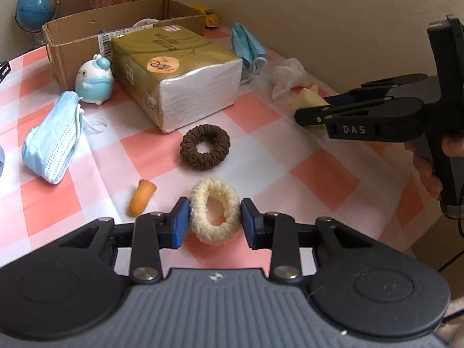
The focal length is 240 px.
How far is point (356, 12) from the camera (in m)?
0.256
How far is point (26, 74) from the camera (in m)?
0.294
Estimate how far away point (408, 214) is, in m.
0.177
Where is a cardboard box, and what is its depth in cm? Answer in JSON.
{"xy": [73, 36], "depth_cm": 31.5}
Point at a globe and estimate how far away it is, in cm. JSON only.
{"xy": [37, 6], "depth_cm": 65.1}
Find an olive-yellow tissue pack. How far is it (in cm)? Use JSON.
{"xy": [182, 77], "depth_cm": 19.6}
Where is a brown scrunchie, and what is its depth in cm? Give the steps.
Position in the image: (205, 161)
Edges: (187, 132), (223, 160)
Span in the image = sqrt((223 - 187)^2 + (160 - 132)^2) = 46 px
Real span: about 4.1 cm
Distance = focal length * real span / span in the image = 240 * 4.1 / 46 = 21.4 cm
